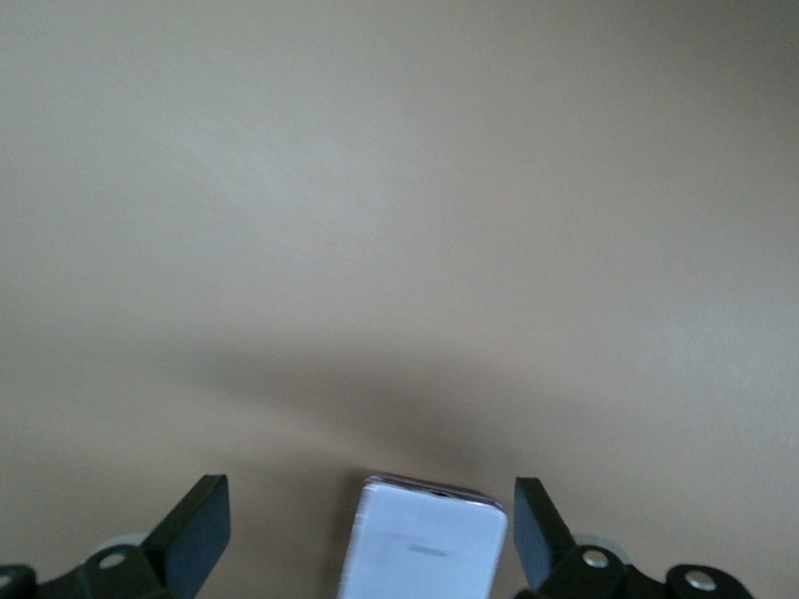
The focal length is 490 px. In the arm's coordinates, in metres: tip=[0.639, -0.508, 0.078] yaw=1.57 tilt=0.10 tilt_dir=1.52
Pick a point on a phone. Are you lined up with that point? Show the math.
Phone: at (426, 542)
Spot straight below the gripper: (366, 408)
Gap right in the picture: about 0.027 m
Gap up in the picture: about -0.060 m
Picture right, in the arm's axes = (cos(yaw), sin(yaw)) = (cos(1.57), sin(1.57)) = (0.001, 1.000)
Picture up, in the arm's axes = (-sin(yaw), cos(yaw)) = (-1.000, 0.001)
Move = gap right * picture right + gap up * picture up = 0.027 * (0.001, 1.000) + (-0.060) * (-1.000, 0.001) = (0.060, 0.027) m
Goal = tip + move = (0.639, -0.508) + (0.060, 0.027) = (0.699, -0.481) m
Distance to move = sqrt(0.060^2 + 0.027^2) = 0.066 m
Lined up (within 0.02 m)? 0.066 >= 0.02, so no
